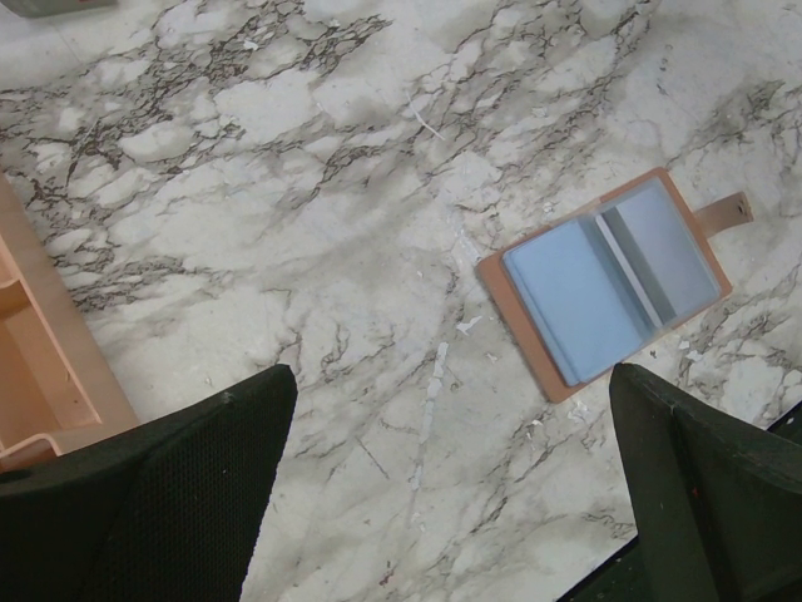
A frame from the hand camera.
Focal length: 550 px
> What is the lateral distance, with direction, from the gripper tips to the tan shallow box @ (36, 404), in metres?
Left 0.215 m
> What's the approach-axis offset to the tan shallow box @ (36, 404) from the fingertips, in metres?
0.057 m
